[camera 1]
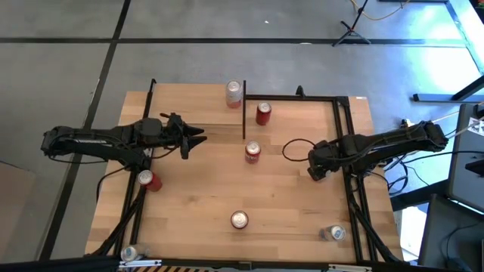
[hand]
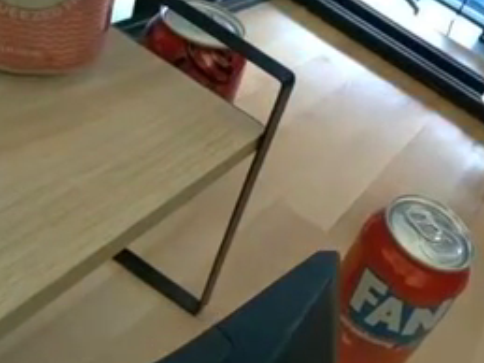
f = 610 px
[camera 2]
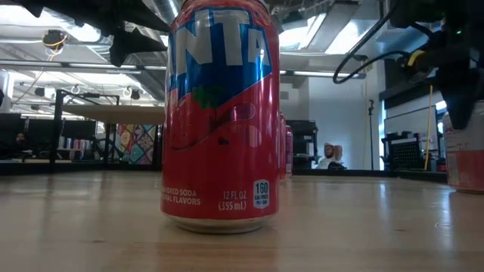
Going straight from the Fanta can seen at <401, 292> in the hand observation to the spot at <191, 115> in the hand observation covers 13.5 centimeters.
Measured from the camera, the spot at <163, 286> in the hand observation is 39.3 centimeters away.
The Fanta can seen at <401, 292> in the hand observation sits 30.1 centimeters from the camera.
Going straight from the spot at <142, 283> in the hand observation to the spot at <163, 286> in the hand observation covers 1.3 centimeters.
